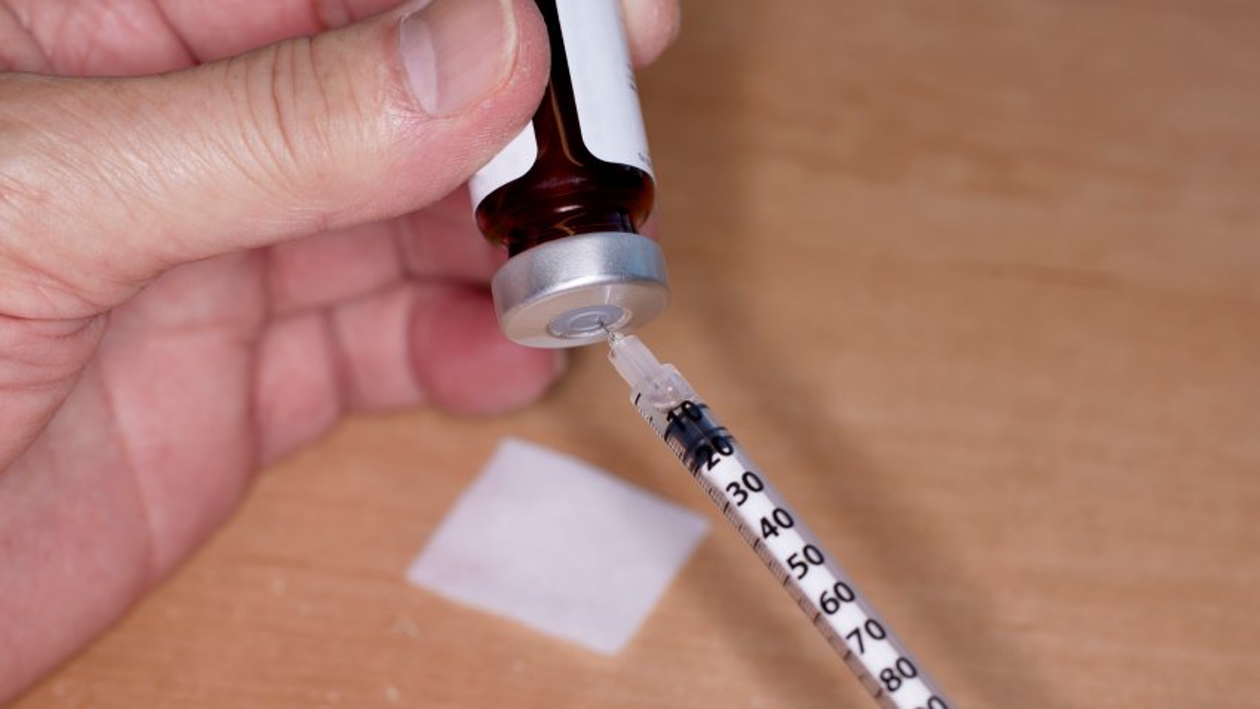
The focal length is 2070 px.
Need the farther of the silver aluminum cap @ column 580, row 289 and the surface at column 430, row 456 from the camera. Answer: Probably the surface at column 430, row 456.
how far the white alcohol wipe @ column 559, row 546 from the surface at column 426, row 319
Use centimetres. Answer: My estimate is 4.2 centimetres.
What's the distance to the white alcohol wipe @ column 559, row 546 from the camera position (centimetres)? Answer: Around 28.6 centimetres.
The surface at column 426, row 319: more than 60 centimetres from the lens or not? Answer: no
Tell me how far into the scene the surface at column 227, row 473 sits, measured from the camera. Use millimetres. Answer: Its depth is about 286 millimetres.
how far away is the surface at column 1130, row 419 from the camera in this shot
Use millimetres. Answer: I'd estimate 301 millimetres.
